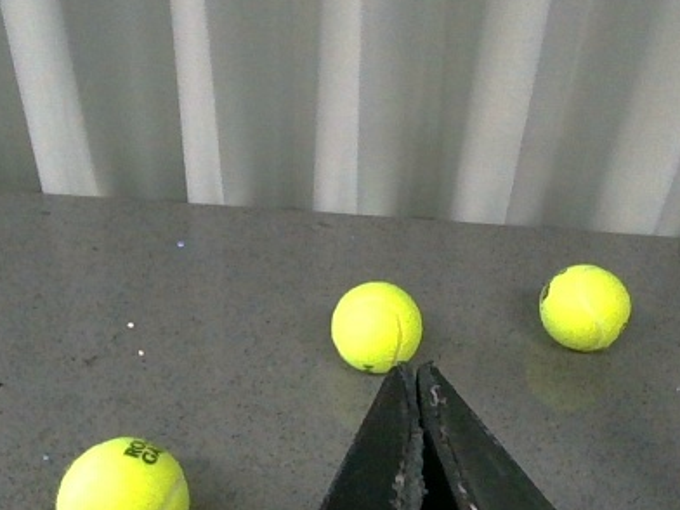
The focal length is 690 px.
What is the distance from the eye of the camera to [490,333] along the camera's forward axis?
1.892 feet

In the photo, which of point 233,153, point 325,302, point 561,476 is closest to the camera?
point 561,476

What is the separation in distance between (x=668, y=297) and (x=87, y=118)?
592 millimetres

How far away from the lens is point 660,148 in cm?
67.6

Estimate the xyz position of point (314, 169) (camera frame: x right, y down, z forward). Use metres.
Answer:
(-0.026, -0.089, 0.722)

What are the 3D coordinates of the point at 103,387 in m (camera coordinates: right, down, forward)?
(-0.169, 0.095, 0.494)

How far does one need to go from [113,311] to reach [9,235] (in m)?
0.173

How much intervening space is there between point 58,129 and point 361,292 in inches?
15.34

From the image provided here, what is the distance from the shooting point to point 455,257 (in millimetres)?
679

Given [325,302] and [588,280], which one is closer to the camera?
[588,280]

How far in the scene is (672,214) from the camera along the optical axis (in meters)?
0.717

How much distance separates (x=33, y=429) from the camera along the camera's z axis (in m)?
0.457

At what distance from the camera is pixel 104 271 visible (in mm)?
620

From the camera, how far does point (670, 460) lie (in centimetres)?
47.0

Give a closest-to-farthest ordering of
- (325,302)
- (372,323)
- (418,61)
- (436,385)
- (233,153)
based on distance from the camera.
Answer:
1. (436,385)
2. (372,323)
3. (325,302)
4. (418,61)
5. (233,153)

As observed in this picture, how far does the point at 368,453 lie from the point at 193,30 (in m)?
0.610

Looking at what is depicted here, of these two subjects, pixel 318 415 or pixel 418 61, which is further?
pixel 418 61

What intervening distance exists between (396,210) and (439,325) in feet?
0.641

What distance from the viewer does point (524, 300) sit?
62.0cm

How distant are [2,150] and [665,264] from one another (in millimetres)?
710

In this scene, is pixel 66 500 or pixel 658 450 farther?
pixel 658 450

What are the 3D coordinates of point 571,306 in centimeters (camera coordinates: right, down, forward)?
(17.9, 4.0, 53.5)

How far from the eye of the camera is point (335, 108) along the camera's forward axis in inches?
26.44
